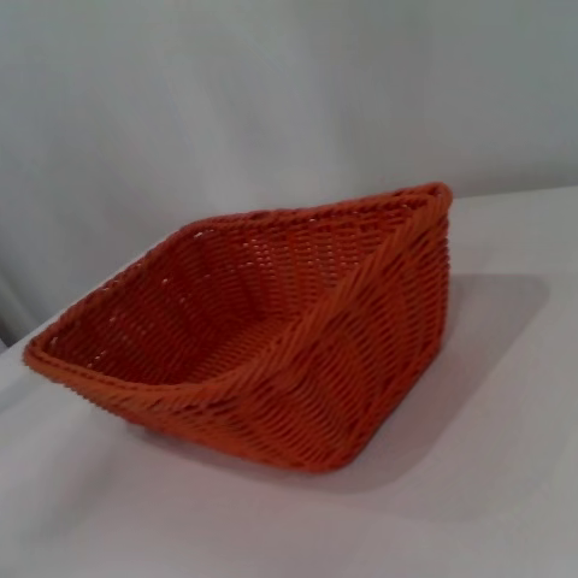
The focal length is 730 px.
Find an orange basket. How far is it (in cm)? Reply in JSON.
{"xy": [265, 300], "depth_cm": 59.0}
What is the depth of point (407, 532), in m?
0.341
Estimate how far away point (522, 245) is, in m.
0.528
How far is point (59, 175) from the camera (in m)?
1.152
